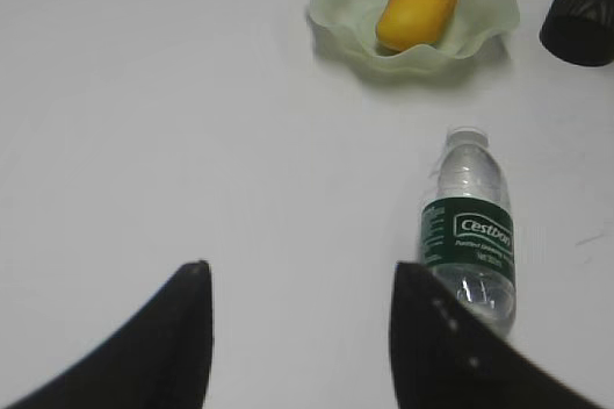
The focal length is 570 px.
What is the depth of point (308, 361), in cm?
35.7
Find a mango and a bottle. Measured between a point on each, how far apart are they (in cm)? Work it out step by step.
Mango: at (420, 7), depth ≈ 54.5 cm
Bottle: at (467, 245), depth ≈ 34.8 cm
Difference across the image ≈ 19.4 cm
Depth difference = 54.5 − 34.8 = 19.7 cm
Total distance = √(difference across the image² + depth difference²) = √(19.4² + 19.7²) = 27.6 cm
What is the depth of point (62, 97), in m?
0.514
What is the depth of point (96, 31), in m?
0.583
